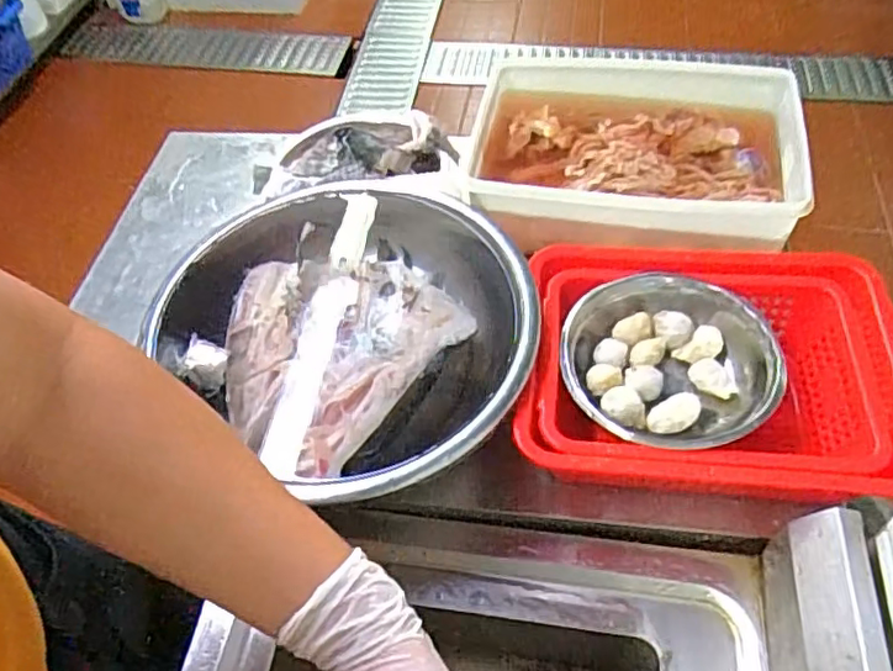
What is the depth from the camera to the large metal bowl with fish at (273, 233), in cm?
65.8
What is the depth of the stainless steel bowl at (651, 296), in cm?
60.9
